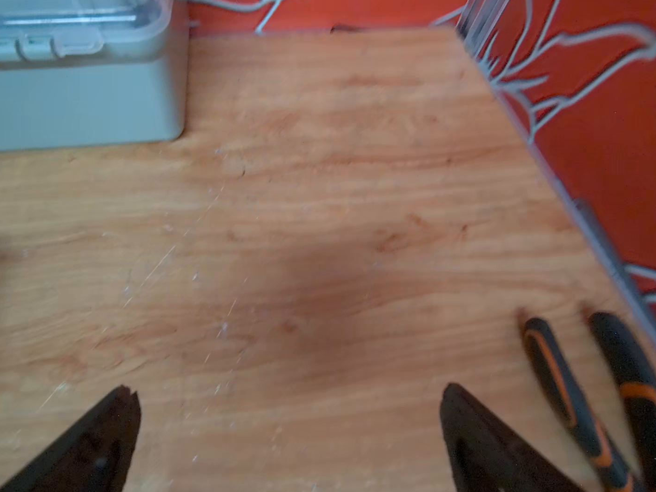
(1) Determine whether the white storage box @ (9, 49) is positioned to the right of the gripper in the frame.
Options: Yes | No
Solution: No
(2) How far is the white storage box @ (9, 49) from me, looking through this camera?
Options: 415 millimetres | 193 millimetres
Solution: 193 millimetres
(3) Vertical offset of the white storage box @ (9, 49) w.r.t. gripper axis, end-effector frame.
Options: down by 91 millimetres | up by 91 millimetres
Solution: up by 91 millimetres
